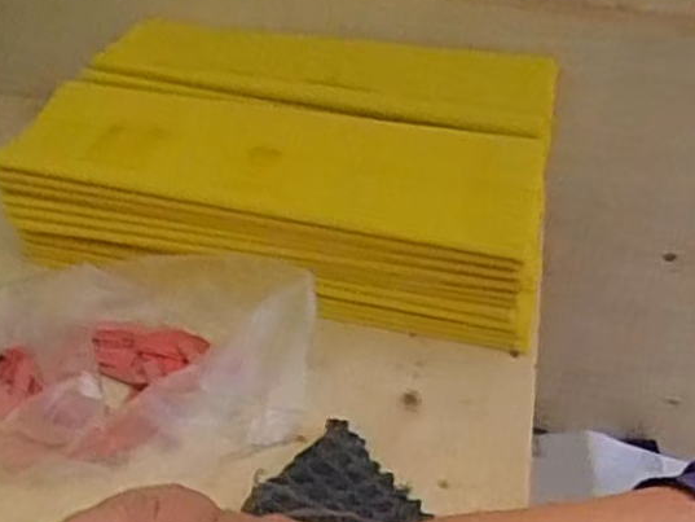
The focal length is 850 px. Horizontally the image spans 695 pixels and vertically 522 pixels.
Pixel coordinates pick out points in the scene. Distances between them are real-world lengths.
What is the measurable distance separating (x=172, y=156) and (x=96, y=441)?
0.725ft

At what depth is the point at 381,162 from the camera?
61.0cm

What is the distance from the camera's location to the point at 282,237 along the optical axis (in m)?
0.56

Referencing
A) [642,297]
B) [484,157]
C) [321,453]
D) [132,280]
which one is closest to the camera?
[321,453]

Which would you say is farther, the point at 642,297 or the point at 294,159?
the point at 642,297

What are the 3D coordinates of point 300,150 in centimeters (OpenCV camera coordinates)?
(-3.3, -7.7, 59.7)

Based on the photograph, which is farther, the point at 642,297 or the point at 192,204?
the point at 642,297

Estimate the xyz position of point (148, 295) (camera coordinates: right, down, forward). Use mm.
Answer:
(-131, 23, 547)

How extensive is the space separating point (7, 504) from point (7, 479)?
0.042ft

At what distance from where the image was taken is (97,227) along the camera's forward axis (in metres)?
0.58

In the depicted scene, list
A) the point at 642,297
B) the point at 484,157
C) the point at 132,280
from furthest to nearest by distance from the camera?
the point at 642,297 > the point at 484,157 > the point at 132,280

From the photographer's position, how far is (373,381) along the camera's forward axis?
21.38 inches

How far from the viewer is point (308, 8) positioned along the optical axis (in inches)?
31.70

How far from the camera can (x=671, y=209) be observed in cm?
82.5

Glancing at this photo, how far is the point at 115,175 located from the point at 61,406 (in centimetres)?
19.5

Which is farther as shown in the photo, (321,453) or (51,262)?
(51,262)

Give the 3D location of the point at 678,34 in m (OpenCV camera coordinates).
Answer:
(0.279, -0.192, 0.761)

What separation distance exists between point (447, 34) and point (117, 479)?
0.53m

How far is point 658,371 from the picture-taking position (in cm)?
90.0

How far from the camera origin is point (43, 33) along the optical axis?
0.89m

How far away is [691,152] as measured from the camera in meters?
0.80

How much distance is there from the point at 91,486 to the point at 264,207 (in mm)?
213

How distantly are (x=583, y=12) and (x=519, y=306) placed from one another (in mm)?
322
